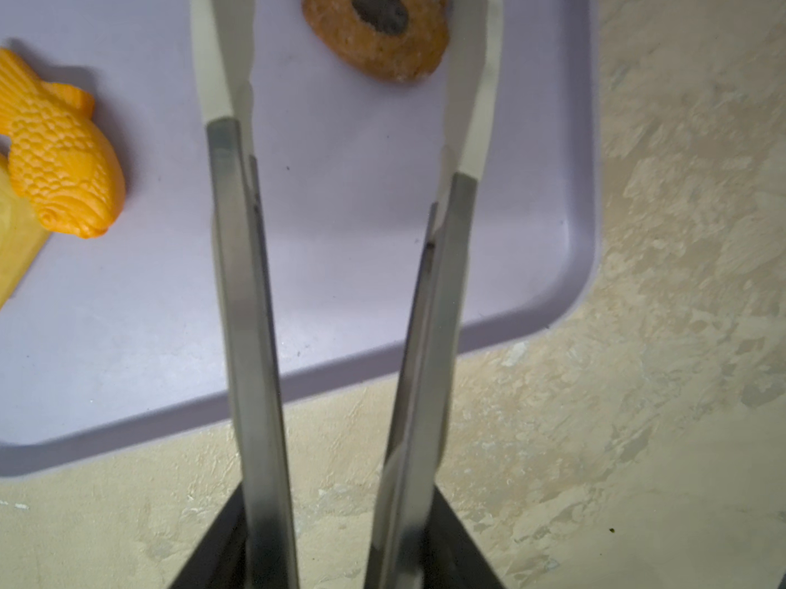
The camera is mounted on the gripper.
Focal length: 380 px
Input: My fingers need to get to the brown-orange cookie near (400, 58). Left or right, up or down, forward or back, by how much each, in meters? No need to be exact. Answer in JSON. Count right and up and forward as positive.
Output: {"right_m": 0.02, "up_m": 0.10, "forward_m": 0.09}
Input: How far are the tips of the gripper jaws from the orange fish cookie near (66, 174), in meters? No need to be exact. Answer in JSON.
Output: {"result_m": 0.14}
